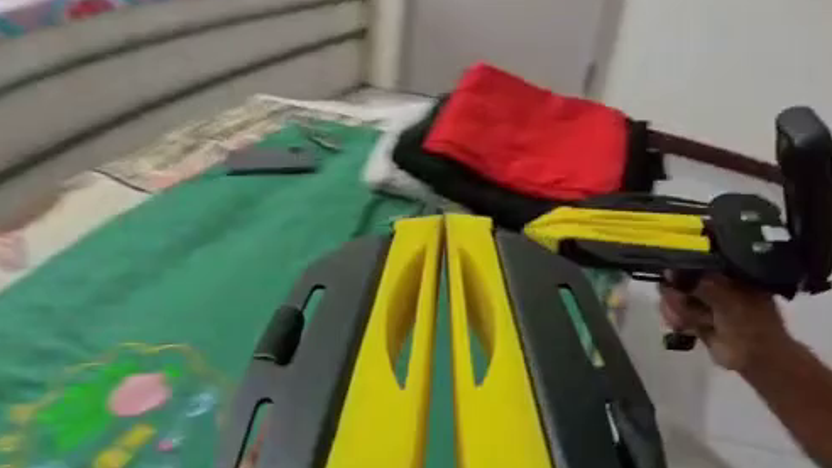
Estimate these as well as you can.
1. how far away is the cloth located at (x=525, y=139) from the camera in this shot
~727 mm.
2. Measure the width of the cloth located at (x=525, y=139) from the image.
~297 mm.
